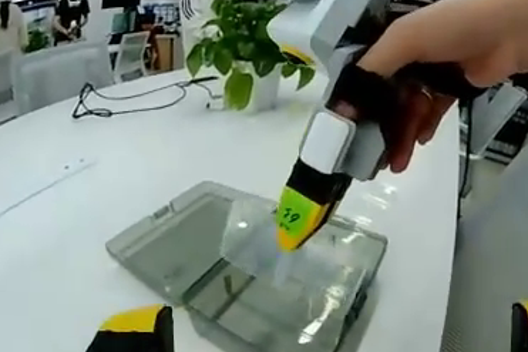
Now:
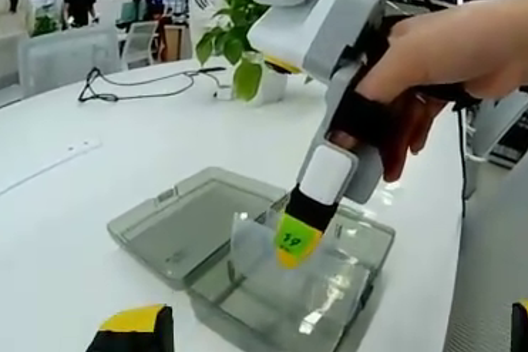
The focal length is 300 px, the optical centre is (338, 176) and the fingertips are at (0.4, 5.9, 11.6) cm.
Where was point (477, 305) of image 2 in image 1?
[472, 310]
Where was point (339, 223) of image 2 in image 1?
[333, 232]
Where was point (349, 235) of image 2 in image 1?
[344, 244]
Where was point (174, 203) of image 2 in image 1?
[170, 219]
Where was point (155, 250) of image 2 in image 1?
[154, 267]
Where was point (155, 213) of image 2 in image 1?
[152, 230]
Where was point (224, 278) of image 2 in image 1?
[221, 292]
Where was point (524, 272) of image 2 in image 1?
[519, 275]
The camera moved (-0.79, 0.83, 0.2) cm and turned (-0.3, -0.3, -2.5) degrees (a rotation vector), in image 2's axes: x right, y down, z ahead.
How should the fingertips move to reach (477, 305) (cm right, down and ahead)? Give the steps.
In image 1: (472, 310)
Lens distortion: too large to triangulate
Depth ≈ 25.5 cm
Right of the camera ≈ 13.7 cm
Down from the camera ≈ 12.8 cm
From the fingertips = (right, down, depth) - fingertips = (13.7, 12.8, 25.5) - (0.4, 5.9, 11.6) = (13.3, 6.9, 13.9) cm
Is that point where the fingertips would close? no
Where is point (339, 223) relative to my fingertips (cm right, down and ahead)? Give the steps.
In image 1: (333, 232)
Lens distortion: small
Corrected for the turn = (333, 232) rotated by (0.3, 0.3, 2.5) degrees = (332, 230)
Disparity in x = 332 - 339 = -7 px, too small to triangulate
Depth ≈ 30.0 cm
Right of the camera = (x - centre x) * depth / focal length = (339 - 338) * 30.0 / 300 = 0.1 cm
Down from the camera = (y - centre y) * depth / focal length = (223 - 176) * 30.0 / 300 = 4.7 cm
From the fingertips = (right, down, depth) - fingertips = (0.1, 4.7, 30.0) - (0.4, 5.9, 11.6) = (-0.3, -1.2, 18.4) cm
Is that point where the fingertips would close? no
